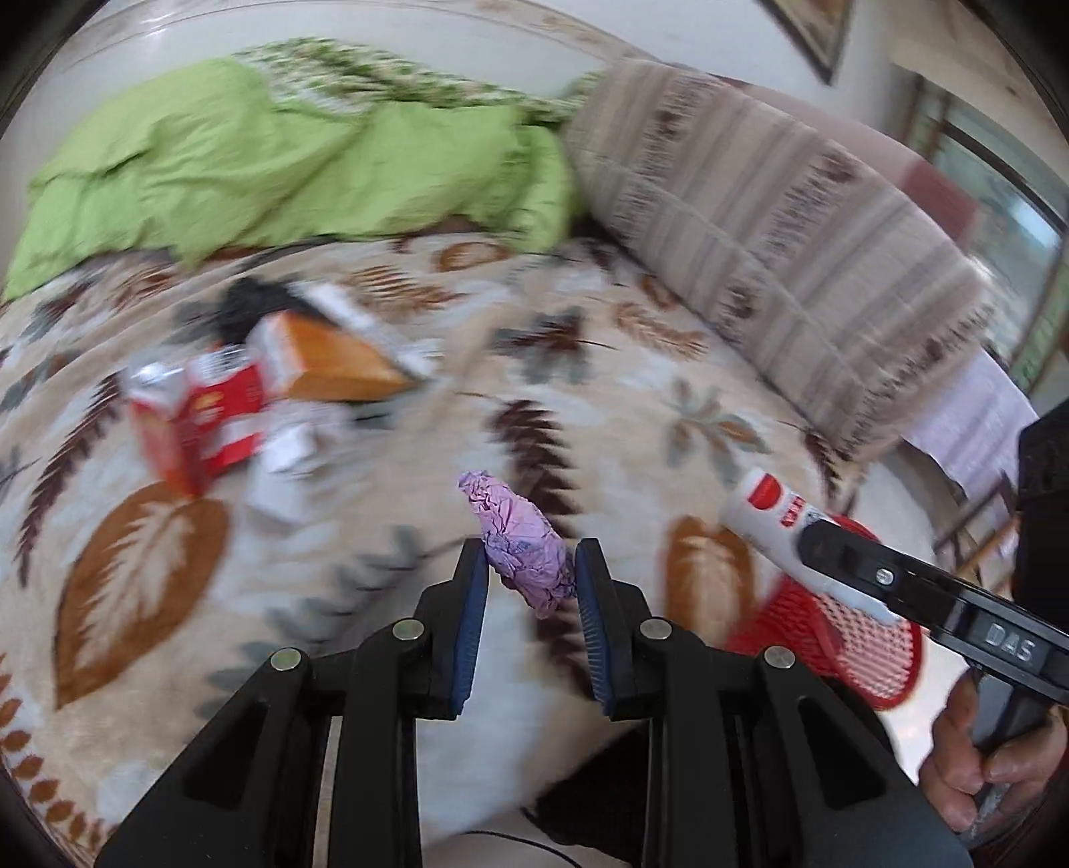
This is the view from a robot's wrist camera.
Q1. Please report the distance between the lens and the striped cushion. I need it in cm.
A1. 35.4 cm

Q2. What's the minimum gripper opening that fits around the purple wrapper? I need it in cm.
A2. 2.1 cm

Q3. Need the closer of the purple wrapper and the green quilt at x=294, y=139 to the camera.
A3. The purple wrapper

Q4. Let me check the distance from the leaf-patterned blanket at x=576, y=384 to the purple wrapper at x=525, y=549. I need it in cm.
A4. 28.4 cm

